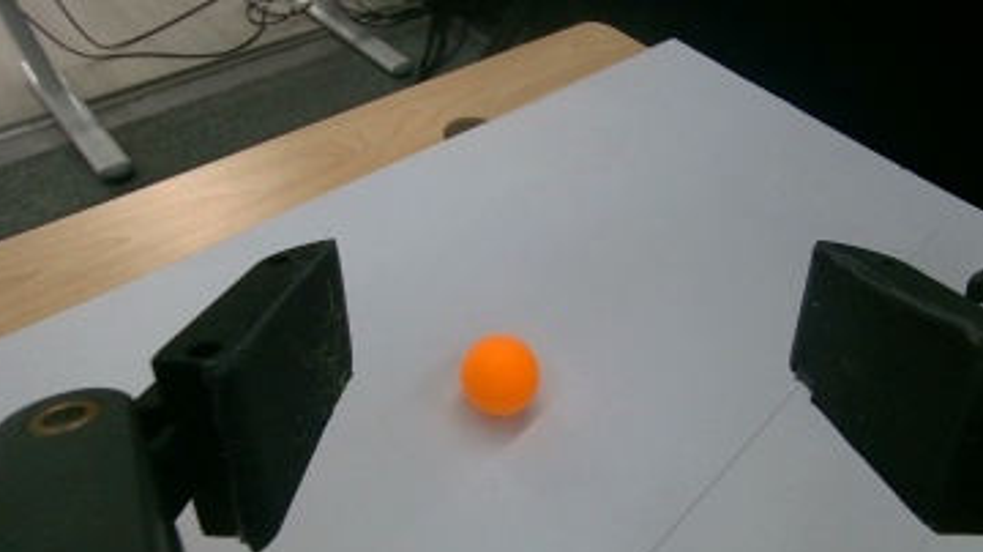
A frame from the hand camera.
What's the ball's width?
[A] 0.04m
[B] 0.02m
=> [A] 0.04m
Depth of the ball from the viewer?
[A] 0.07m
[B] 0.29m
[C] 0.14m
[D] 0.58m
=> [B] 0.29m
